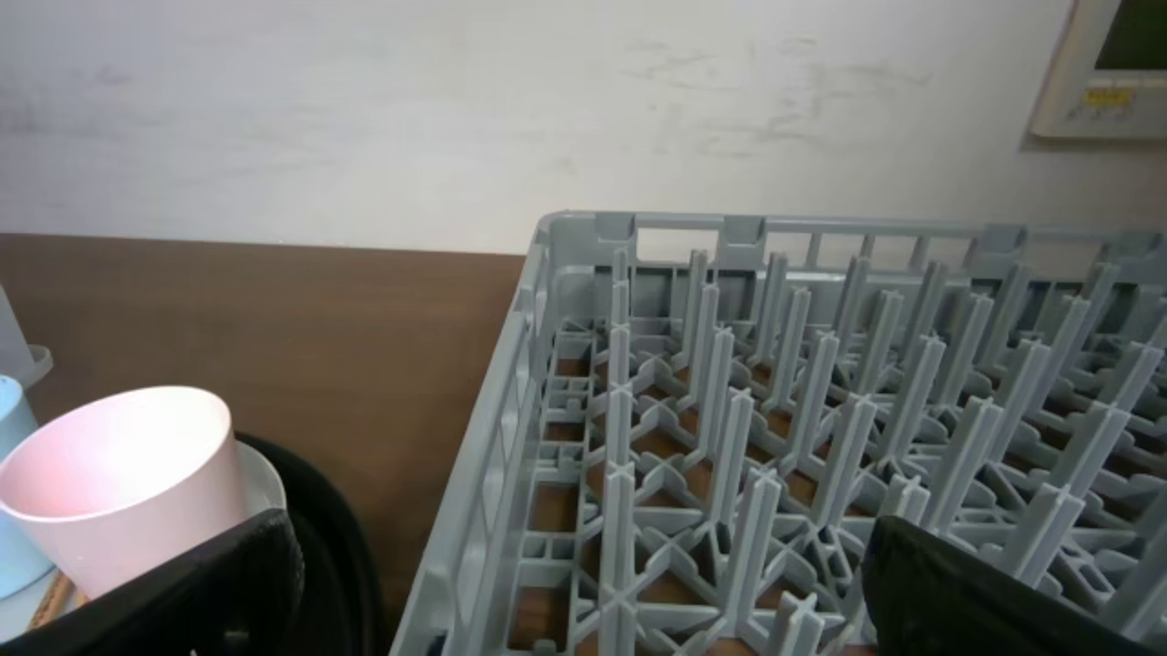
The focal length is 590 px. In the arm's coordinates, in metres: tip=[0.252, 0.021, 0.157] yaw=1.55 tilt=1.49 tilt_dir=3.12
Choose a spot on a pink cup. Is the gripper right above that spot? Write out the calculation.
Pink cup: pixel (119, 480)
Going straight down, the gripper lands: below the image
Error right in the image ~ -0.205 m
Error up in the image ~ 0.126 m
Image right, in the arm's axes = (cos(yaw), sin(yaw)) = (cos(1.55), sin(1.55)) = (0.021, 1.000)
Image up, in the arm's axes = (-sin(yaw), cos(yaw)) = (-1.000, 0.021)
Move = error right * image right + error up * image up = -0.205 * (0.021, 1.000) + 0.126 * (-1.000, 0.021) = (-0.130, -0.202) m
Target = tip + move = (0.252, 0.021) + (-0.130, -0.202) = (0.122, -0.181) m
Length of the move = sqrt((-0.130)**2 + (-0.202)**2) = 0.240 m
Lined up (within 0.02 m)? 0.240 >= 0.02, so no
